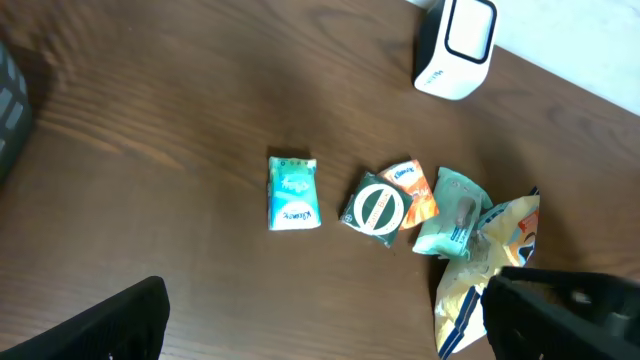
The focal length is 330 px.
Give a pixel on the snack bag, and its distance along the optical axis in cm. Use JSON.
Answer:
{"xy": [489, 261], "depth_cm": 36.6}

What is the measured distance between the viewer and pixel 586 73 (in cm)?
58.2

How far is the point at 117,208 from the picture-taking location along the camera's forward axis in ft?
1.00

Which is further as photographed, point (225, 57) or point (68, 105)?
point (225, 57)

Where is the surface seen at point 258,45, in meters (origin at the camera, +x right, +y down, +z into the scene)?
(-0.078, -0.164, 0.393)

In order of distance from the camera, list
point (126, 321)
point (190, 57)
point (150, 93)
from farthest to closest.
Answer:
point (190, 57)
point (150, 93)
point (126, 321)

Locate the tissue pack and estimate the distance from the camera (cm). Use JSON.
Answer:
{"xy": [293, 193], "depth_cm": 33.1}

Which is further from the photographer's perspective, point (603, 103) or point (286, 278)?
point (603, 103)

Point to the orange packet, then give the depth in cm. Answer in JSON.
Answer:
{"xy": [415, 190], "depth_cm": 38.8}

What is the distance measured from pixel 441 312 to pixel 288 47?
372 millimetres

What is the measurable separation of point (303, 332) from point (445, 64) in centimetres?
36.5

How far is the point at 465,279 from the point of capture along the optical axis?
0.37m

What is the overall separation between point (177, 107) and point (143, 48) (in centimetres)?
7.4

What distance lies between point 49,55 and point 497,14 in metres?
0.53

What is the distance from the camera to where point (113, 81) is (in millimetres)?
327

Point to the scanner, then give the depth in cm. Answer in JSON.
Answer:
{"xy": [455, 45], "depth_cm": 41.6}

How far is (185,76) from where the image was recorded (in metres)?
0.35

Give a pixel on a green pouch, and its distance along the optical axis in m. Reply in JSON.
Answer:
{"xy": [455, 216], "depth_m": 0.391}

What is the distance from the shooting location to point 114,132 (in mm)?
317

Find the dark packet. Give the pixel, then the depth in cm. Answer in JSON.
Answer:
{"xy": [377, 208], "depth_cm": 35.7}

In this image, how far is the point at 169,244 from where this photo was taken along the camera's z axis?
0.31 meters

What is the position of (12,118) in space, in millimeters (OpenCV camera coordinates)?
(-236, -47, 245)

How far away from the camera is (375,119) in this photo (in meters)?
0.43
